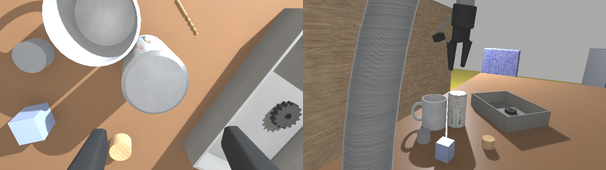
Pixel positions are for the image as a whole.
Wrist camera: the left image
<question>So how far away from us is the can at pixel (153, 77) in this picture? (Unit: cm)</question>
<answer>18.3</answer>
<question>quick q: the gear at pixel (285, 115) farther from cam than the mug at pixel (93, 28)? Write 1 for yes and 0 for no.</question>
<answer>1</answer>
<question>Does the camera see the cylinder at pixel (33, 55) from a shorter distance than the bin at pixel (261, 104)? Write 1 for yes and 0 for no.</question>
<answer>1</answer>
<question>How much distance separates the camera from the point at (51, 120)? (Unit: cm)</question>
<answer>31.0</answer>
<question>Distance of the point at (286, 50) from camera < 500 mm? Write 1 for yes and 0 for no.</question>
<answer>1</answer>
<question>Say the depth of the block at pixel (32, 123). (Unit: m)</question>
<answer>0.267</answer>
